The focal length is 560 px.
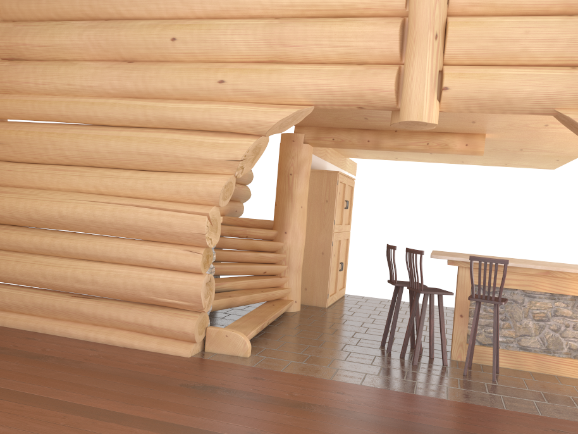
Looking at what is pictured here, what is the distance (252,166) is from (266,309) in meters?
2.57

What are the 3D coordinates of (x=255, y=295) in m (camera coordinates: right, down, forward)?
(-0.48, 1.11, 7.90)

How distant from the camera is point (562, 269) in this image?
21.1 feet

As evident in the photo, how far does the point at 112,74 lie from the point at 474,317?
192 inches

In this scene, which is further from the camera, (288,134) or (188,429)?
(288,134)

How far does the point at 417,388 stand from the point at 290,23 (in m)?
3.90

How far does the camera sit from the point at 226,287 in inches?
312

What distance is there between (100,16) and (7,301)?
11.6ft

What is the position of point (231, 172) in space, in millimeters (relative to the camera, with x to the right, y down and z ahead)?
(-623, -485, 6086)

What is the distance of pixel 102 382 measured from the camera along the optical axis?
4.95 metres

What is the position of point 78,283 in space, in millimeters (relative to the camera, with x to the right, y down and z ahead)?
(-2399, 758, 6376)

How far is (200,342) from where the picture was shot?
622 centimetres

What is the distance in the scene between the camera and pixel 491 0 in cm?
530

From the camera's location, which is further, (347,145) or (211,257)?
(347,145)

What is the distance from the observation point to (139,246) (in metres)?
6.22

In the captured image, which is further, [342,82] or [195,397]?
[342,82]

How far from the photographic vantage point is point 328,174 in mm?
9869

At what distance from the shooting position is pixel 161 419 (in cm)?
425

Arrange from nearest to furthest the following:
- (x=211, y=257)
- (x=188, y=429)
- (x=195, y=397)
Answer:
(x=188, y=429) < (x=195, y=397) < (x=211, y=257)

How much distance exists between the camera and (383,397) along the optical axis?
17.1 feet

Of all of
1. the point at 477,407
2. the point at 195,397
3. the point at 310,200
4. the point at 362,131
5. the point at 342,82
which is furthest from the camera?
the point at 310,200

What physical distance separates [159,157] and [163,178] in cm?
24

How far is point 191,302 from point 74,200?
5.96ft
